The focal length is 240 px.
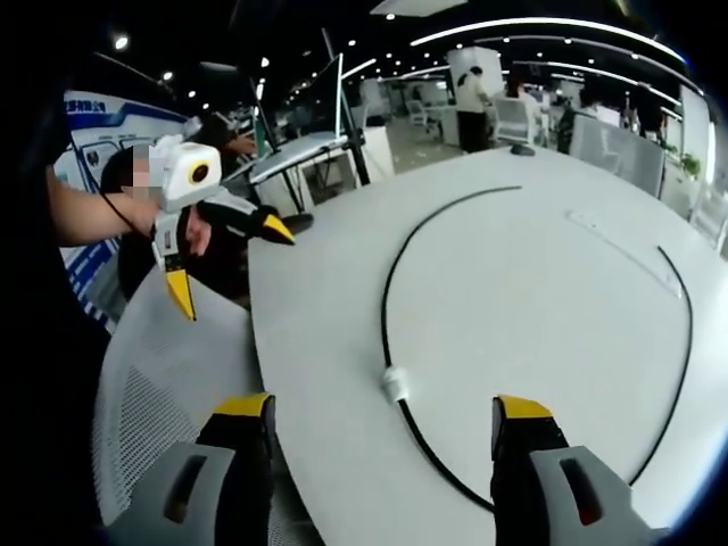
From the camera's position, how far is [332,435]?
18.8cm

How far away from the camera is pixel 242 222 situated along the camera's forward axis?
0.26 m

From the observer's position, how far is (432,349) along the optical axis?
236 millimetres

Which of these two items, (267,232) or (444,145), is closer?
(267,232)

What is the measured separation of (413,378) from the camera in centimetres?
21.8

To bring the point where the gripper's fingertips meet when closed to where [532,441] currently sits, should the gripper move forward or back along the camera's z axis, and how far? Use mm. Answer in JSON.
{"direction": "back", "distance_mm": 71}

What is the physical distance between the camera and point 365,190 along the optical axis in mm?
604

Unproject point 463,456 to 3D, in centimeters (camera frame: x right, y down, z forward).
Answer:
(7.3, 14.3, 15.0)

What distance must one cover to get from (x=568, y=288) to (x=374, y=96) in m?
5.56

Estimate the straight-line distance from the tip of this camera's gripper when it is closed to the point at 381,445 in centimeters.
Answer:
9.3

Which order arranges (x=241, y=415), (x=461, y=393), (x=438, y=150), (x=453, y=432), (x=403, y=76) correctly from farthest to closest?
1. (x=403, y=76)
2. (x=438, y=150)
3. (x=461, y=393)
4. (x=453, y=432)
5. (x=241, y=415)

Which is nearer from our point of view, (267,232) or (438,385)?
(438,385)

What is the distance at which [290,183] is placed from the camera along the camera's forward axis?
4.533ft

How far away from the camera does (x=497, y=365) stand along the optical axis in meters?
0.20

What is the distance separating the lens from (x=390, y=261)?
1.179 feet

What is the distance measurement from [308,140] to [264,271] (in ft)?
1.57

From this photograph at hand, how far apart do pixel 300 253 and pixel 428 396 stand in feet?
1.12

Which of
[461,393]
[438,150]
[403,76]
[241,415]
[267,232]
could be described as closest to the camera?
[241,415]

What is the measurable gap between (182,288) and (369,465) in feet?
0.75

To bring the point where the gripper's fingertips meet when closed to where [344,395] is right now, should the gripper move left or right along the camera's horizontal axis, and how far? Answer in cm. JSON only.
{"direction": "left", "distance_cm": 3.4}

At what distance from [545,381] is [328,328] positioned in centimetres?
25.1

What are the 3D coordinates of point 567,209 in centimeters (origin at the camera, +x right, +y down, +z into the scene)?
(40.7, -15.5, 37.2)

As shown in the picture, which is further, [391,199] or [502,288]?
[391,199]

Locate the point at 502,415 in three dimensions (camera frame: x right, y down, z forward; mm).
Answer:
(52, 54, 77)

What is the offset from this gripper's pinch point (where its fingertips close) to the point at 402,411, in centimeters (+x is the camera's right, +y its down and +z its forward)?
(2.1, 5.4, 7.0)

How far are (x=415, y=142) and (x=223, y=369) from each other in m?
4.75

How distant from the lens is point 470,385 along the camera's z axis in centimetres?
19.7
